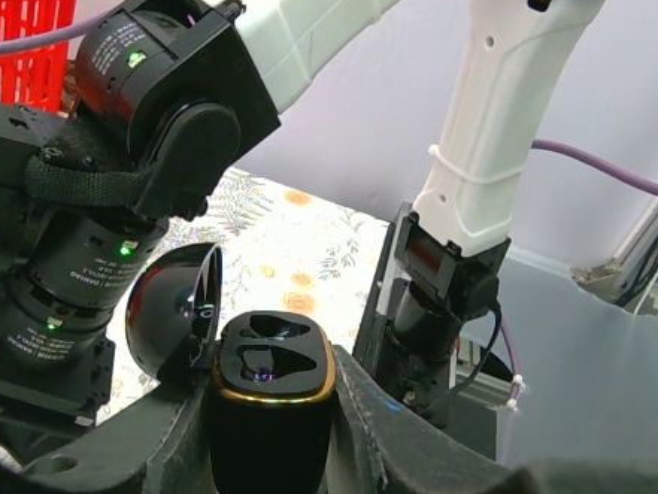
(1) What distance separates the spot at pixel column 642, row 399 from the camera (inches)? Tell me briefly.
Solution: Looking through the camera, the spot at pixel column 642, row 399 is about 24.4 inches away.
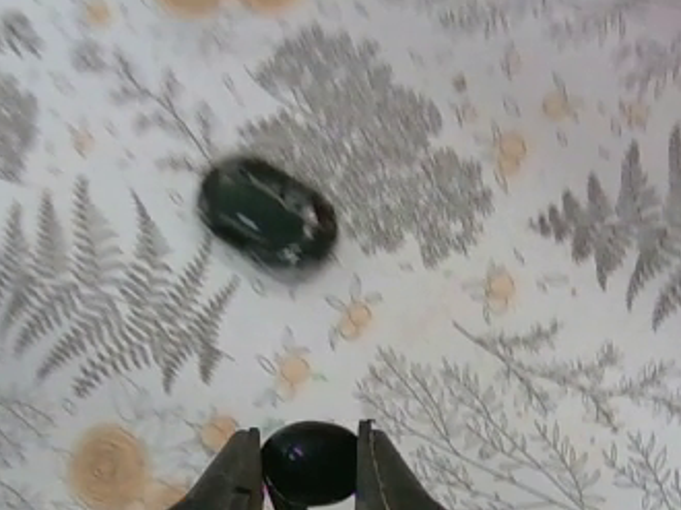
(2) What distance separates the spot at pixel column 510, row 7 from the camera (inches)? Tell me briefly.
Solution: Looking through the camera, the spot at pixel column 510, row 7 is about 14.5 inches away.
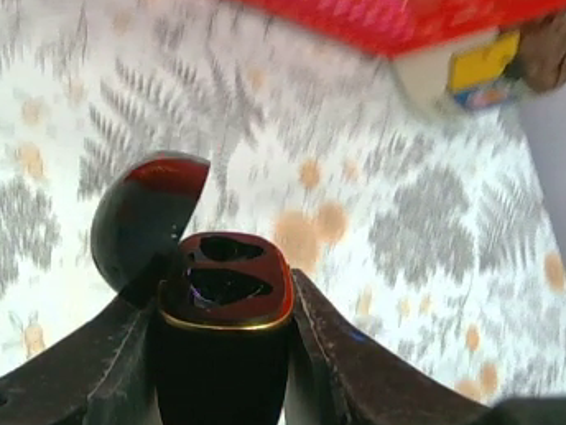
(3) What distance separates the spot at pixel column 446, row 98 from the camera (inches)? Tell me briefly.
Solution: Looking through the camera, the spot at pixel column 446, row 98 is about 21.9 inches away.
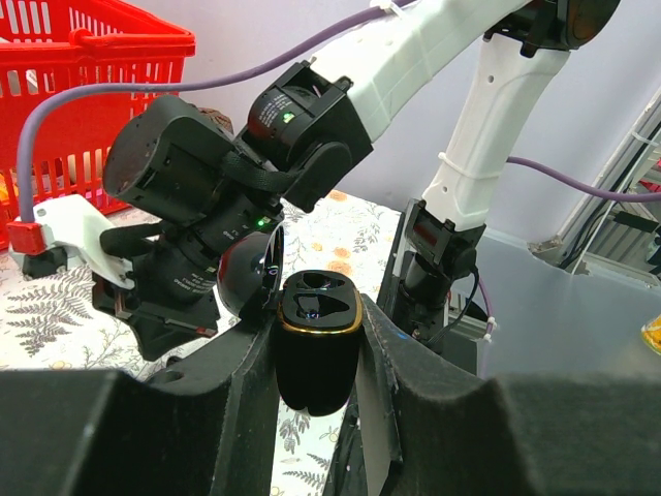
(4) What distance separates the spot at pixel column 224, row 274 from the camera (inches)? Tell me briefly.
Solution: Looking through the camera, the spot at pixel column 224, row 274 is about 4.6 inches away.
